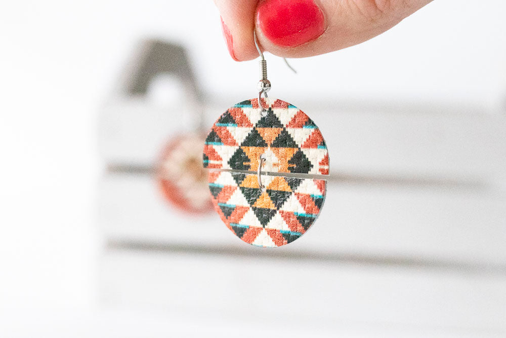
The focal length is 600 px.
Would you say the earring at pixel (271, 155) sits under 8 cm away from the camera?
nope

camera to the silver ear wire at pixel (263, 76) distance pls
15.7 cm

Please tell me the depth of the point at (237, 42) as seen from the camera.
15.7 cm

